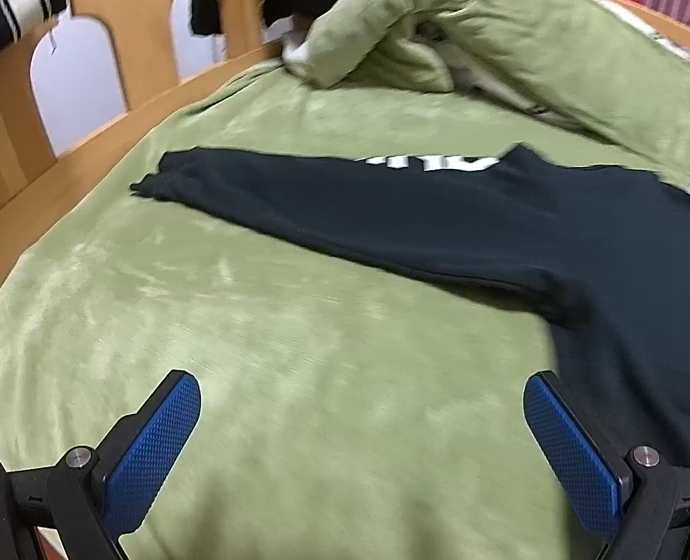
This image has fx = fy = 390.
distance camera the surface at [231, 413]
Answer in centimeters. Round it. Return JSON.
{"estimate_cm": 23}
distance camera the surface at [479, 95]
Answer in centimeters. Round it. Return JSON.
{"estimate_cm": 60}
distance camera the surface at [328, 52]
Answer in centimeters. Round it. Return JSON.
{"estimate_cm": 55}
distance camera the surface at [189, 38]
Answer in centimeters. Round it. Return JSON.
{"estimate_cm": 62}
distance camera the surface at [583, 214]
Answer in centimeters. Round it. Return JSON.
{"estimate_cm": 34}
distance camera the surface at [428, 363]
Answer in centimeters. Round it. Return JSON.
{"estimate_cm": 26}
